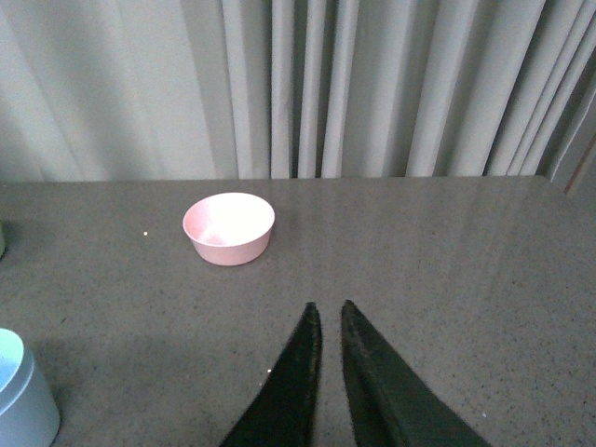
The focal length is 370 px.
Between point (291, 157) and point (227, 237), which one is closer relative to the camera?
point (227, 237)

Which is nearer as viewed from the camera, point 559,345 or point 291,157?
point 559,345

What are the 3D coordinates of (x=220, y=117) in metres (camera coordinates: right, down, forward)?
(-0.128, -0.180, 0.606)

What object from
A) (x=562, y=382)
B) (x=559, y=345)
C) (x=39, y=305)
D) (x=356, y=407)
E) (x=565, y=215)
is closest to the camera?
(x=356, y=407)

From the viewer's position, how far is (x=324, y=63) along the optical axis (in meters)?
0.557

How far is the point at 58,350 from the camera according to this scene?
37.9cm

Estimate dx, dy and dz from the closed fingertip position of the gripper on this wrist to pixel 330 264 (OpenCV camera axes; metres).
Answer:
(0.034, 0.026, 0.389)

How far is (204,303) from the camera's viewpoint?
0.432 meters

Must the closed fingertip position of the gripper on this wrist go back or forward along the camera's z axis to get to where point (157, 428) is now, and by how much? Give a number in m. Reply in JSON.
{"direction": "forward", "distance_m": 0.215}

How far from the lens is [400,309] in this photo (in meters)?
0.426

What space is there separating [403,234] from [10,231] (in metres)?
0.584

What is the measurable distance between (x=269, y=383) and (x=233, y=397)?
0.303 metres

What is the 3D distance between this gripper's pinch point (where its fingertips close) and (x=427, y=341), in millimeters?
332

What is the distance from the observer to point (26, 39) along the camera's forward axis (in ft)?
1.726

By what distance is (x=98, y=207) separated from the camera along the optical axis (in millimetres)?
603

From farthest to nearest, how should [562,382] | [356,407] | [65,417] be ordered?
[562,382] → [65,417] → [356,407]

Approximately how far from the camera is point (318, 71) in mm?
552

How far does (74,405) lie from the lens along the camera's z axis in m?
0.332

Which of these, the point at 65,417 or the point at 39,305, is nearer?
the point at 65,417

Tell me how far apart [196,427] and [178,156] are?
1.520 feet

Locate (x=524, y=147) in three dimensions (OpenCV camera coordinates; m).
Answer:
(0.396, -0.140, 0.642)

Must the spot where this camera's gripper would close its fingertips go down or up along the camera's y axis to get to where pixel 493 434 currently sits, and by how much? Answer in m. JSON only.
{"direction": "down", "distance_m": 0.153}

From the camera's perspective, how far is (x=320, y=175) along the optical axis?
2.268 ft

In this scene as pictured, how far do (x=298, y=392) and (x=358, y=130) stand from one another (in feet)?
2.013

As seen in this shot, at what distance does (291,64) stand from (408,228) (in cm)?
30.1

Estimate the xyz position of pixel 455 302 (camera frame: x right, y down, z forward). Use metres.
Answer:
(0.186, 0.088, 0.436)

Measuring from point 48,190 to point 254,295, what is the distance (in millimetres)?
462
